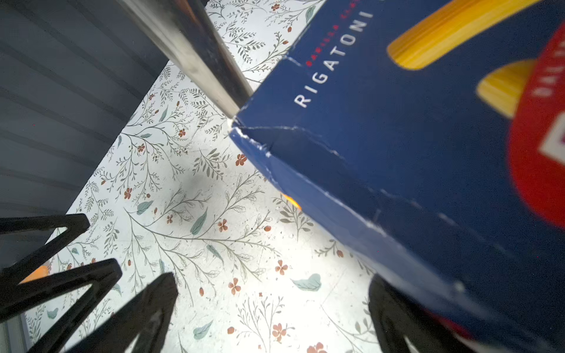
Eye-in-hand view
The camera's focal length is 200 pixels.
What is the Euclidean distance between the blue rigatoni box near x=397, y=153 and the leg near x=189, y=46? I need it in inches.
3.9 inches
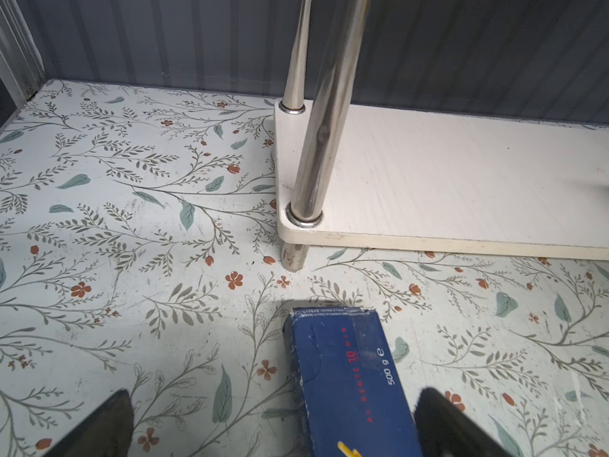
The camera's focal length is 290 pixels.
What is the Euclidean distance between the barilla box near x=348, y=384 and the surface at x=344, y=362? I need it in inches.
0.5 inches
